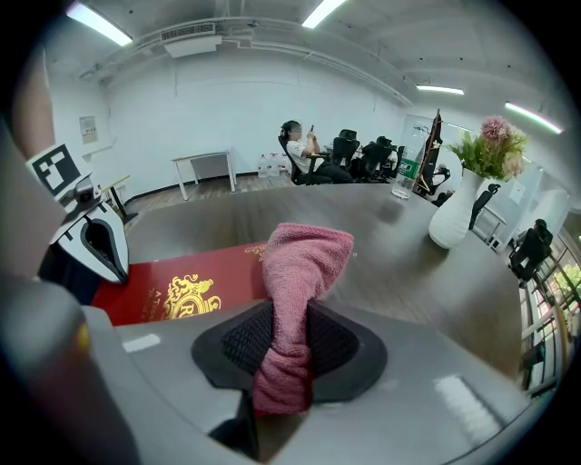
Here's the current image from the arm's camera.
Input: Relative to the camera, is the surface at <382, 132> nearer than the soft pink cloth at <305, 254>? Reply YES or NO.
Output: NO
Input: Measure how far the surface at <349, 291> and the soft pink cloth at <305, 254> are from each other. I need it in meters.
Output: The straight-line distance between the surface at <349, 291> and the soft pink cloth at <305, 254> is 0.12 meters.
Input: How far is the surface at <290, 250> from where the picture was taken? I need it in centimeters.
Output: The distance from the camera to the surface at <290, 250> is 11 centimeters.
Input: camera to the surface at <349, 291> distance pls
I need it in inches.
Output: Measured from the camera, the surface at <349, 291> is 7 inches away.
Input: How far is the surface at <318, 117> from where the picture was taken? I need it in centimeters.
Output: The surface at <318, 117> appears at a camera distance of 255 centimeters.
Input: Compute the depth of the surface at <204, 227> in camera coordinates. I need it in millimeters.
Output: From the viewpoint of this photo, the surface at <204, 227> is 281 millimeters away.
